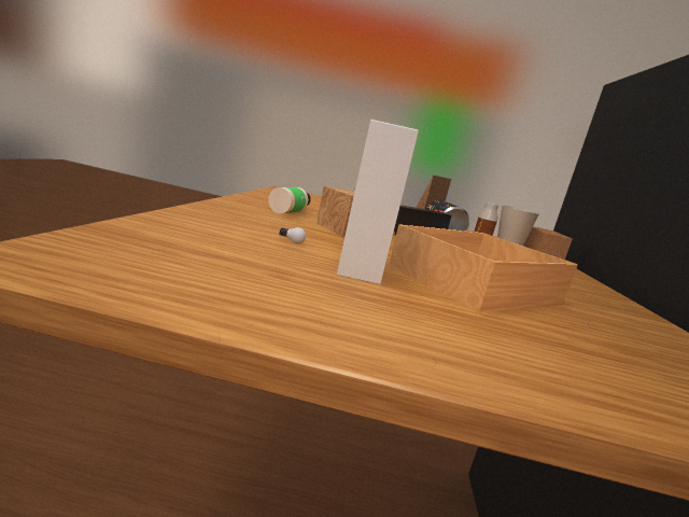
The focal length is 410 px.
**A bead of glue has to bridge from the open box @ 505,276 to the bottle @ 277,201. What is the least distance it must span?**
27.5 centimeters

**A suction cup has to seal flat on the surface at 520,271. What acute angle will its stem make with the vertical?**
90 degrees

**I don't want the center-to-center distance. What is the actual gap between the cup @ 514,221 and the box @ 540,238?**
1.1 centimeters

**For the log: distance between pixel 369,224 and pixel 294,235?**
14.5 centimeters

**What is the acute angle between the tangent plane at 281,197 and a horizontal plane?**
90 degrees

